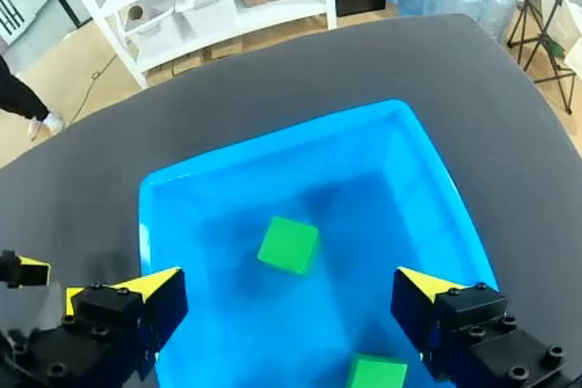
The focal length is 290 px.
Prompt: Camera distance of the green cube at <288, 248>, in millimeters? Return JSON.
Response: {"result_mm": 166}

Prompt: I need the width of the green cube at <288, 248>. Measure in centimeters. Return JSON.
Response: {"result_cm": 3.1}

